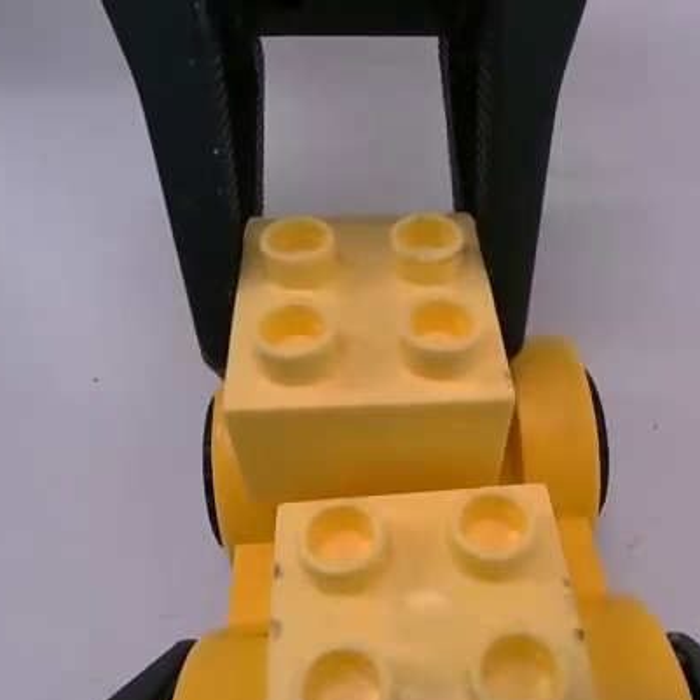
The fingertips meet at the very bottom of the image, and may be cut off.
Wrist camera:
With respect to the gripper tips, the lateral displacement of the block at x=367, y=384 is 8 mm to the left.
